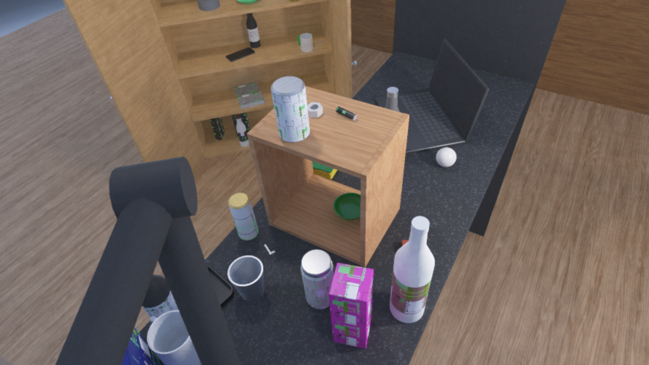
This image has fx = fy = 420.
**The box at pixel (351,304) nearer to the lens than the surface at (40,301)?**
Yes.

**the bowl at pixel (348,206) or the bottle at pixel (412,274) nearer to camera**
The bottle.

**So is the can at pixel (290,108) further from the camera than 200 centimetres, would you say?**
No.

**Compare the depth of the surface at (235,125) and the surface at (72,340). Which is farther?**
The surface at (235,125).

